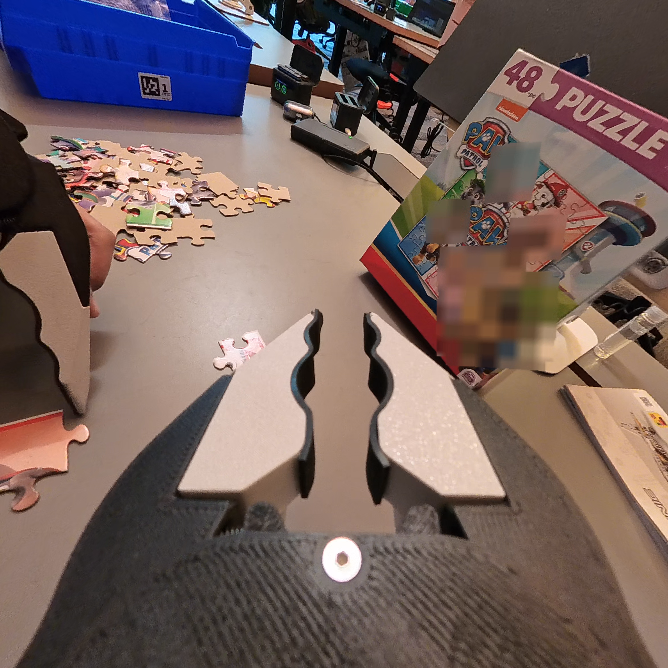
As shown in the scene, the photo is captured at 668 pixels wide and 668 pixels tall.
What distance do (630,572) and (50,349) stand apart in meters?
0.40

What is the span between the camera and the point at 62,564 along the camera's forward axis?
5.83 inches

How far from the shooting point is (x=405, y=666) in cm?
3.8

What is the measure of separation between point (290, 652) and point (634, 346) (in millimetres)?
573

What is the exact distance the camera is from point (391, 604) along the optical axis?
44 mm

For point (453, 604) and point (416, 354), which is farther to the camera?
point (416, 354)

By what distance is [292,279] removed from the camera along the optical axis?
32.1cm

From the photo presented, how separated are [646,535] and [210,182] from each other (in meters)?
0.55

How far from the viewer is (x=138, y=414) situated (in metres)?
0.20

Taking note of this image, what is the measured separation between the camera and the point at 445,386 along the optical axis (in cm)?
9.0

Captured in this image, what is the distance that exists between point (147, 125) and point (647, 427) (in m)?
0.70

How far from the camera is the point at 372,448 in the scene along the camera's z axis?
0.250 feet

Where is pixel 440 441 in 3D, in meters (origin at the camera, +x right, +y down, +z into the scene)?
(0.025, 0.026, 0.073)

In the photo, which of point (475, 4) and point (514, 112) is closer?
point (514, 112)

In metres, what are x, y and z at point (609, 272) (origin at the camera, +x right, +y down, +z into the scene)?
(0.186, -0.041, 0.207)

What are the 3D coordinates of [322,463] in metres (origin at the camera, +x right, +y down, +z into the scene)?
(-0.007, 0.088, 0.210)

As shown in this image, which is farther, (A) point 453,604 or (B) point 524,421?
(B) point 524,421

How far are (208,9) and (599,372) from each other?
80.8 cm

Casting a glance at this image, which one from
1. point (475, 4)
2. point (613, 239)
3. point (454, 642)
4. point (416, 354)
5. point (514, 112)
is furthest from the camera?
point (475, 4)

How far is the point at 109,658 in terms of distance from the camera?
0.131ft

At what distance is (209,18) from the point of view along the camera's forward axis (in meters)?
0.56

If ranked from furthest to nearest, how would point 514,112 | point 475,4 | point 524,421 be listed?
point 475,4 > point 524,421 > point 514,112

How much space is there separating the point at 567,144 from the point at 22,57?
57.0 centimetres
